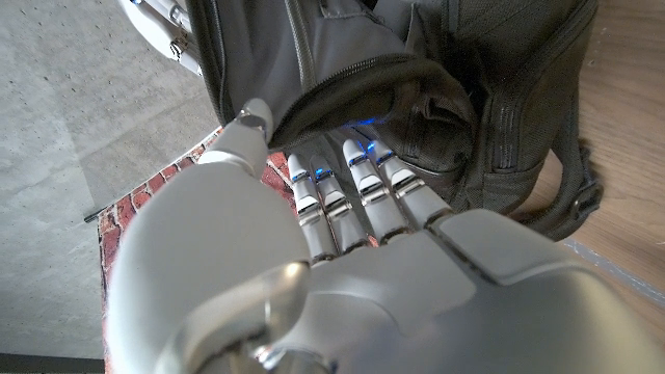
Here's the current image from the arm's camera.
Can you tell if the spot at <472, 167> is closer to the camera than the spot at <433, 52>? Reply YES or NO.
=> NO
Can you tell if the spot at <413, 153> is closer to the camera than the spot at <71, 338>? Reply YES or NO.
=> YES
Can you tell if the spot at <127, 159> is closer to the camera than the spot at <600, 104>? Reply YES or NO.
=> NO
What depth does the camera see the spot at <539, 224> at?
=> 26.2 cm
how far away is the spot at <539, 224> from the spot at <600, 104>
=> 11.9 cm
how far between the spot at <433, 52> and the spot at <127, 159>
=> 115.6 cm
